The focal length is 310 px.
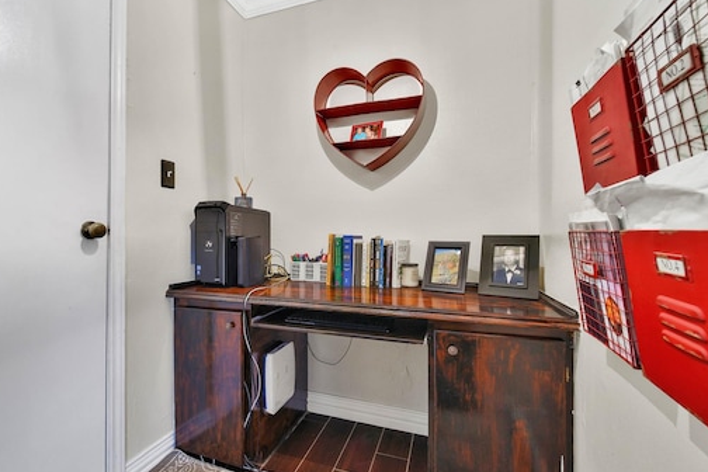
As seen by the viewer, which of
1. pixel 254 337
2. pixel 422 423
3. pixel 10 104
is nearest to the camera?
pixel 10 104

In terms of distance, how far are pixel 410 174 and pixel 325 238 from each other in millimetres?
628

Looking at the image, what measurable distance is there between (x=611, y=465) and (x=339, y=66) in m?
2.07

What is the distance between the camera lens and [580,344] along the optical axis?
1010 mm

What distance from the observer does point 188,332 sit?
145 cm

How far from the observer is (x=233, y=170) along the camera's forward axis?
198 centimetres

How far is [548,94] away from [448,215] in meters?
0.71

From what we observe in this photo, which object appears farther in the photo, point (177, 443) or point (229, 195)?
point (229, 195)

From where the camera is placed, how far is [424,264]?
162 cm

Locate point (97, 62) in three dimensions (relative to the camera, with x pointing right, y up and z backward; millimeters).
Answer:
(-1034, 697, -1192)

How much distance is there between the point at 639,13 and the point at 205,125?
182 centimetres

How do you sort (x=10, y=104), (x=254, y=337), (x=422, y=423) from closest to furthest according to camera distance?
(x=10, y=104)
(x=254, y=337)
(x=422, y=423)

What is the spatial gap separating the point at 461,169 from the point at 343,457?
1.58 metres

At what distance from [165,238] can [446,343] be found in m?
1.36

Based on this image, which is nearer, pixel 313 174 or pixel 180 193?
pixel 180 193

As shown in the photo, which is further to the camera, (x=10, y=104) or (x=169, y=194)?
(x=169, y=194)

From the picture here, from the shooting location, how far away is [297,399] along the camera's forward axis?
1.77 meters

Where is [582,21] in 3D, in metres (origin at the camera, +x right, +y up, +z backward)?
(0.71, 0.67, -1.01)

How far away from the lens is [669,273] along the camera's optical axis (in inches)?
18.8

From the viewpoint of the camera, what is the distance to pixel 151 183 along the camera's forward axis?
1.41 metres

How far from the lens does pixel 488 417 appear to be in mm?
1092

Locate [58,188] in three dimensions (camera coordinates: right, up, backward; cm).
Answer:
(-107, 17, -106)

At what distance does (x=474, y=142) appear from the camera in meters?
1.67
